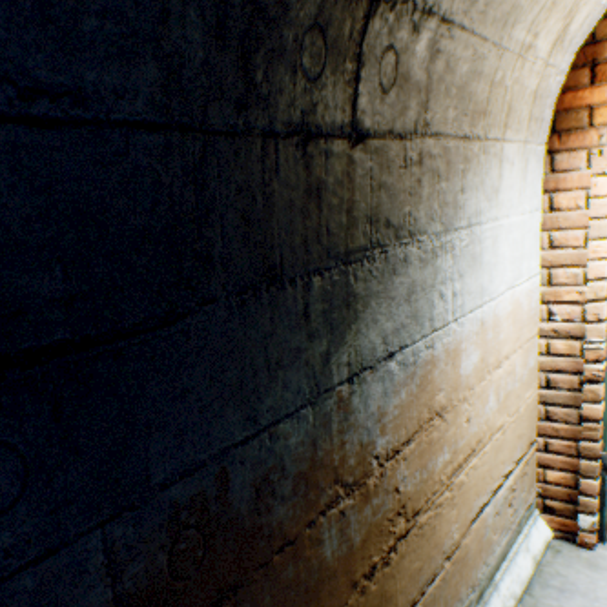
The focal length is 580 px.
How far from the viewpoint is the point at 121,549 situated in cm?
99

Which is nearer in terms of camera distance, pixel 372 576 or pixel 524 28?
pixel 372 576

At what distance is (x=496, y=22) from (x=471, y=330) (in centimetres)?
113

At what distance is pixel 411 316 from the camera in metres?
2.06

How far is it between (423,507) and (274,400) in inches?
43.5

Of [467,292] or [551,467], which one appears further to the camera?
[551,467]

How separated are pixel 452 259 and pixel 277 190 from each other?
117cm

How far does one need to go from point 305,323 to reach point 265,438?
316 millimetres

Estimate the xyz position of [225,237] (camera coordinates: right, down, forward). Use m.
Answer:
(-0.17, -0.13, 1.23)

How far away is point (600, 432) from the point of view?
3.50 metres

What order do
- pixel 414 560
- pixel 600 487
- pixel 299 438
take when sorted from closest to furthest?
pixel 299 438
pixel 414 560
pixel 600 487

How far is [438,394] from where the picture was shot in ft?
7.54

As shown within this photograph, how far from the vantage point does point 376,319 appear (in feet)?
6.05

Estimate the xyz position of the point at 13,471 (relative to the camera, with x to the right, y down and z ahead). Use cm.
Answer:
(-44, 26, 81)

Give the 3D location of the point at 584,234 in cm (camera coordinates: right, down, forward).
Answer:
(141, -33, 336)

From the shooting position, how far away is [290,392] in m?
1.46

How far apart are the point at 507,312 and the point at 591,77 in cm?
122

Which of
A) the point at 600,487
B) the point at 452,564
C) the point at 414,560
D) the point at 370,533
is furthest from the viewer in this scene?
the point at 600,487

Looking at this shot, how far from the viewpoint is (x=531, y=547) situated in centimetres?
344

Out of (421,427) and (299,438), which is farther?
(421,427)

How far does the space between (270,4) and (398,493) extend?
4.99 feet

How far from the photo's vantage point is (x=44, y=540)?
86 centimetres

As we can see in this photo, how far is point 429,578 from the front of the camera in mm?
2290
